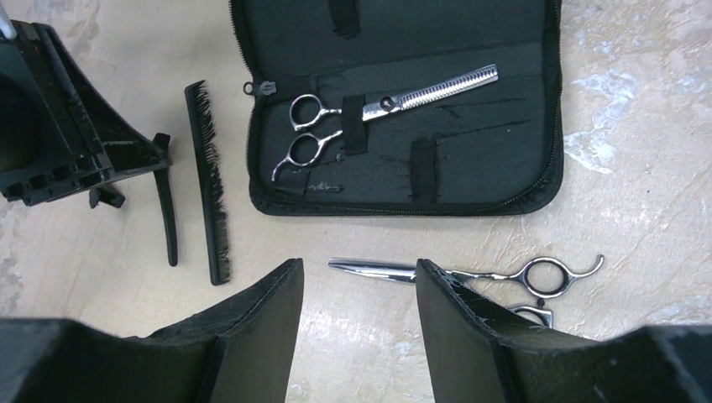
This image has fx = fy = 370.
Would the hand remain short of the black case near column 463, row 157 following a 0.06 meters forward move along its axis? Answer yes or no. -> Yes
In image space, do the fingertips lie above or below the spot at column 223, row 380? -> Above
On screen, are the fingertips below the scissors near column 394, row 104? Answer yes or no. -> Yes
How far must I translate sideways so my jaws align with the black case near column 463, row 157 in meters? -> Right: 0.06 meters
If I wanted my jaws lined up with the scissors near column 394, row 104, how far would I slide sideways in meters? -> Right: 0.02 meters
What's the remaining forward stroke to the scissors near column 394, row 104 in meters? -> 0.13 meters
